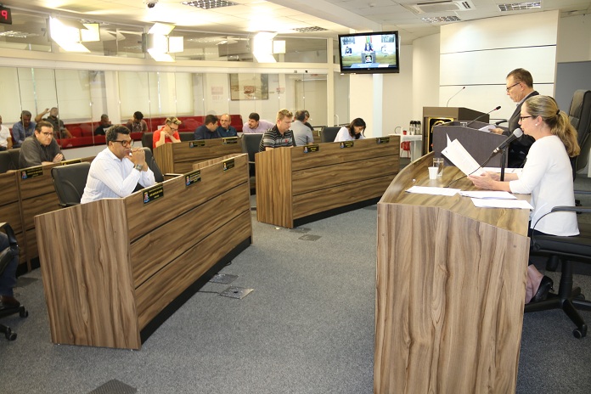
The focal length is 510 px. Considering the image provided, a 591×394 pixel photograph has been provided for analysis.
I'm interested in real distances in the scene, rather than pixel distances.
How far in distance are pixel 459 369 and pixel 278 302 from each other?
6.42ft

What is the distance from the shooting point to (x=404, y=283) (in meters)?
2.41

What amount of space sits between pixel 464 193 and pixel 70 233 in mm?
2451

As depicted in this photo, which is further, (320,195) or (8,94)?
(8,94)

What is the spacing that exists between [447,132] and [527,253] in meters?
2.34

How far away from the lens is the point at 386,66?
8758 millimetres

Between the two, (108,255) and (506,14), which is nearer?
(108,255)

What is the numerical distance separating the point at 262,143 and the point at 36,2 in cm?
429

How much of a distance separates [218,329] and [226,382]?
0.70 metres

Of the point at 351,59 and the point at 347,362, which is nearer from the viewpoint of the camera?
the point at 347,362

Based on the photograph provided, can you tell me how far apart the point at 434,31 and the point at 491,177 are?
30.1 feet

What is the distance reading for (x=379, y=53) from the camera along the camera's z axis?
345 inches

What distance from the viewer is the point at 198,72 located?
37.1 feet

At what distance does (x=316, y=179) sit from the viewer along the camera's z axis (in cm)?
652

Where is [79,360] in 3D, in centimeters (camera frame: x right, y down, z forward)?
(-137, 104, 322)

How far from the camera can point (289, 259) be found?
203 inches

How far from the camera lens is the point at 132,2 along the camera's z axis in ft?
25.1

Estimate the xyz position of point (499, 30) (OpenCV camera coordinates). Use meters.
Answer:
(3.79, -3.08, 9.41)

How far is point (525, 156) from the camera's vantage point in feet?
14.0

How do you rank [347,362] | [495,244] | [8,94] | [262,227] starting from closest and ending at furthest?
[495,244] < [347,362] < [262,227] < [8,94]

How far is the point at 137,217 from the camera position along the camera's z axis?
3.32m

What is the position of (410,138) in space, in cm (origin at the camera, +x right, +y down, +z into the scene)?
(225, -114, 991)

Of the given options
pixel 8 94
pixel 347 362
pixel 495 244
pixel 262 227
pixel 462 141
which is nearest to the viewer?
pixel 495 244
